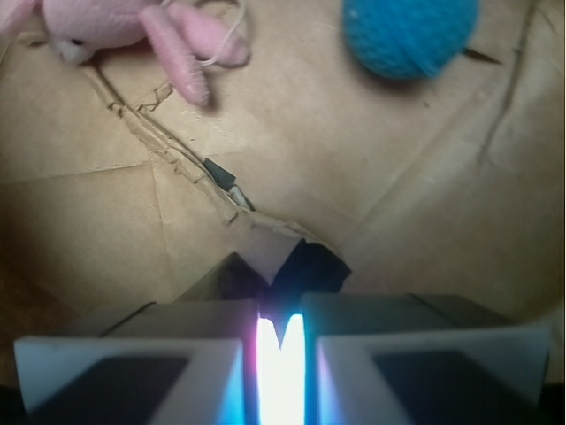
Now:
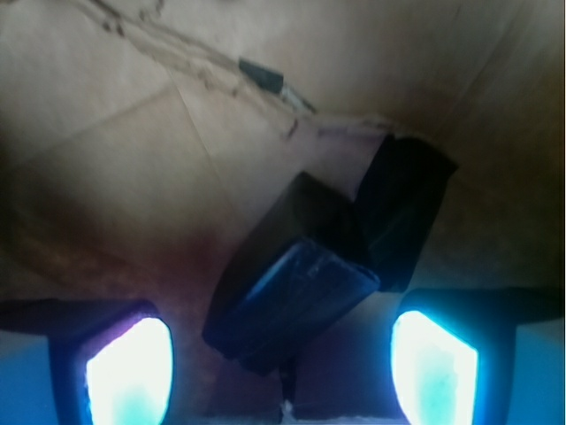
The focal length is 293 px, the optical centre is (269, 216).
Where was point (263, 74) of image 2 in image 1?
[220, 174]
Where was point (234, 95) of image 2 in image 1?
[195, 183]
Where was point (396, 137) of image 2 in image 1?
[307, 242]
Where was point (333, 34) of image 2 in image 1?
[276, 159]
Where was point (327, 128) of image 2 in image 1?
[259, 224]
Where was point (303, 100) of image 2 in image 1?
[246, 199]
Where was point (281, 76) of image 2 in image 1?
[233, 178]
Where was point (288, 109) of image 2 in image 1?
[233, 203]
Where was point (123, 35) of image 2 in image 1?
[121, 116]
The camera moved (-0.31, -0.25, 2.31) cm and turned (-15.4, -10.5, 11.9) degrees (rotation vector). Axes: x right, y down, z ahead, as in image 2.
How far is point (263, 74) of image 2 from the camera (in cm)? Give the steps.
Match in image 1: (220, 174)
Lens distortion: small
Corrected for the turn = (220, 174) rotated by (15.4, 10.5, -11.9) degrees = (256, 97)
Disparity in y = 97 - 74 = 23 px
Pixels from centre = 97 - 216 = -119 px
Depth = (focal length · move down - pixels from centre · move ahead) / disparity = (293 · (-0.25) - (-119) · 2.31) / 23 = (-73.25 - (-274.89)) / 23 = 201.64 / 23 = 8.8 cm
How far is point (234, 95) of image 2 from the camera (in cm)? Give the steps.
Match in image 1: (195, 183)
Lens distortion: small
Corrected for the turn = (195, 183) rotated by (15.4, 10.5, -11.9) degrees = (234, 113)
Disparity in y = 113 - 95 = 18 px
Pixels from centre = 113 - 216 = -103 px
Depth = (focal length · move down - pixels from centre · move ahead) / disparity = (293 · (-0.25) - (-103) · 2.31) / 18 = (-73.25 - (-237.93)) / 18 = 164.68 / 18 = 9.1 cm
